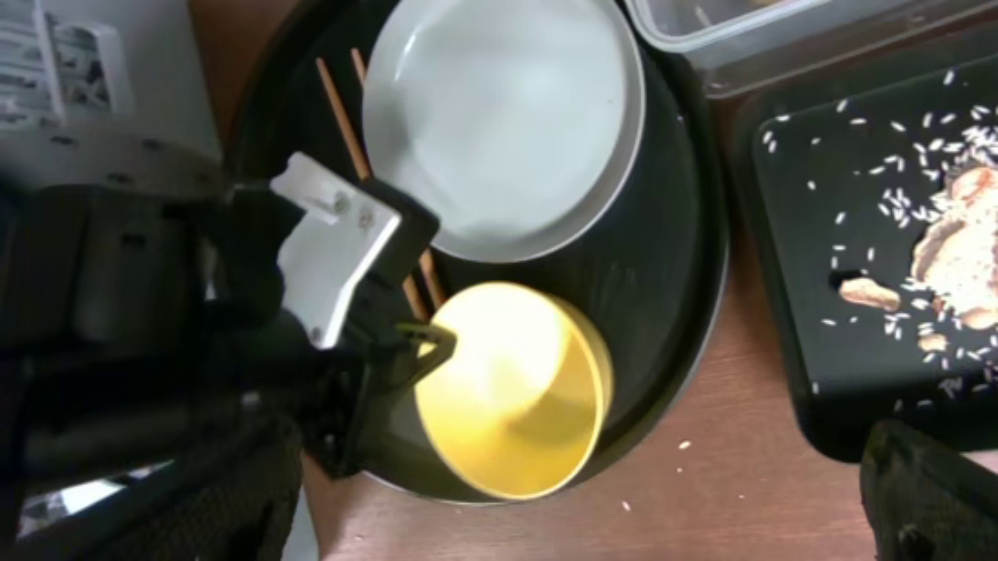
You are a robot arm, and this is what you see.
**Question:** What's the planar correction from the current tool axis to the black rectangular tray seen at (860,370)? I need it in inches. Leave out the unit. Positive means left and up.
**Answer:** -6, -5

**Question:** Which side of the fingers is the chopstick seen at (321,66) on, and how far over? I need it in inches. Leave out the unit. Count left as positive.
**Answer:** +7

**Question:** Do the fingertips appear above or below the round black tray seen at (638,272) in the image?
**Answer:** Below.

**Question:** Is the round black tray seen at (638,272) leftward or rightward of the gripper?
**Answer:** right

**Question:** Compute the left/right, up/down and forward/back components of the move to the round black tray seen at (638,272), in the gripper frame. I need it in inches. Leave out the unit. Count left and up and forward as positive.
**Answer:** -1, -4, +9

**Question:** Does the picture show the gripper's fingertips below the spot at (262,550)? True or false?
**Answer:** False.

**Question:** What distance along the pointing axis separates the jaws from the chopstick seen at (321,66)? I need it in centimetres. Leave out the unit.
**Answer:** 35

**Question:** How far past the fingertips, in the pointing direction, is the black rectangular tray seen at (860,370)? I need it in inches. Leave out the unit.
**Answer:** 7

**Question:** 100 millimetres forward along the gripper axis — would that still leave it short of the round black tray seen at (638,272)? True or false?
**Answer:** True.

